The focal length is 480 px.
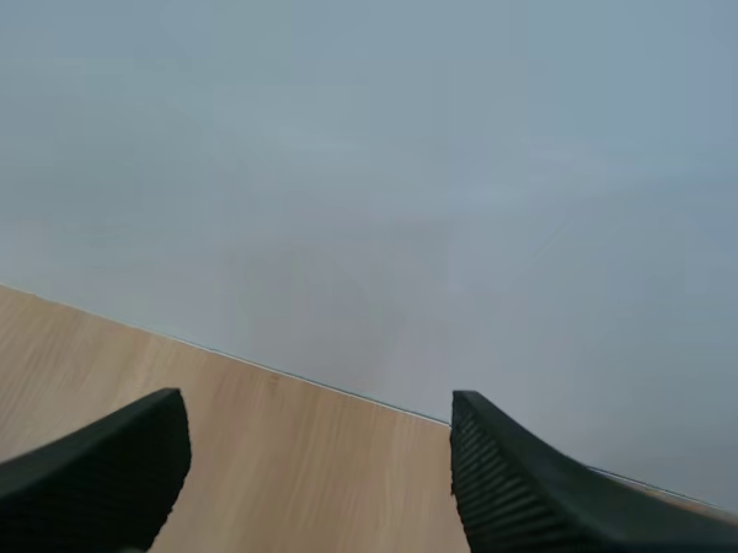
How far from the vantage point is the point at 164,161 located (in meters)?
0.260

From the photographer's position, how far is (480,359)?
1.174 feet

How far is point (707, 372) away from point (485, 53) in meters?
0.255

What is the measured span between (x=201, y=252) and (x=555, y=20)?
0.856ft

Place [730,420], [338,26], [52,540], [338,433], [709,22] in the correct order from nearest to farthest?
[52,540] < [709,22] < [338,26] < [730,420] < [338,433]

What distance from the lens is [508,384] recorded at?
37.9 centimetres

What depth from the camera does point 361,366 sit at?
0.428m

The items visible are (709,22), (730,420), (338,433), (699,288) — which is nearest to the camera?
(709,22)

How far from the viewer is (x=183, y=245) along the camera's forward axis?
0.330 metres

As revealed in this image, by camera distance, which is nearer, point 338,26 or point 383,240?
point 338,26

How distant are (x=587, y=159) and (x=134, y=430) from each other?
0.601 ft

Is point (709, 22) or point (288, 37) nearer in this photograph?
point (709, 22)

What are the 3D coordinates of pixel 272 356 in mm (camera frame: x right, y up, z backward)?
(-94, -79, -465)

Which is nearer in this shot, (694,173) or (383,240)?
(694,173)

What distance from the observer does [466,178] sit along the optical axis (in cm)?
21.6

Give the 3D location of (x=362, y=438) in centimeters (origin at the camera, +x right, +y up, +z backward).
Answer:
(-0.7, -16.3, -47.8)

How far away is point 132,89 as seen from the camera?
22.2 cm

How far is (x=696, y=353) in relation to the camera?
11.02 inches

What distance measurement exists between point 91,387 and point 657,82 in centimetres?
50.3

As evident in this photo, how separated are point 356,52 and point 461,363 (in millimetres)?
255

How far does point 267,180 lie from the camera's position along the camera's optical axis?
251mm

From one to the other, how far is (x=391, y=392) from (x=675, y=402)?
0.772 feet

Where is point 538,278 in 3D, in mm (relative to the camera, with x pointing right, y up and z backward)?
(93, -1, -261)
